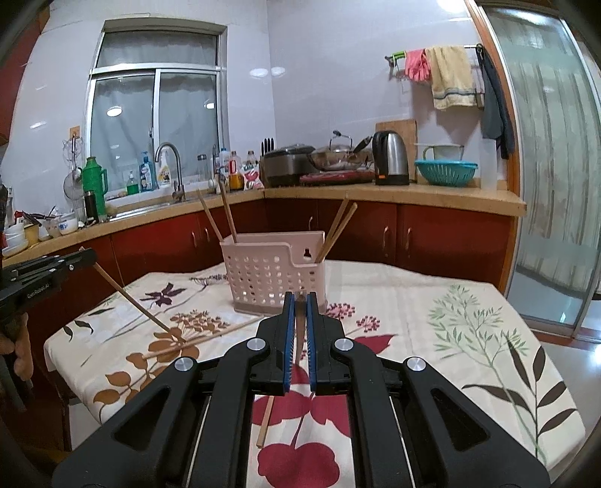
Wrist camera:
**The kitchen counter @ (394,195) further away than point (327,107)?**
No

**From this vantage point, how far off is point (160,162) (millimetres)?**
1281

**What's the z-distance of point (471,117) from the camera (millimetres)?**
778

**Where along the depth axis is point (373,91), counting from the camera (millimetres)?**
1120

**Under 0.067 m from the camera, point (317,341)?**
No

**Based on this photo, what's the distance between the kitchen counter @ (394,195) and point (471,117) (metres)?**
0.726

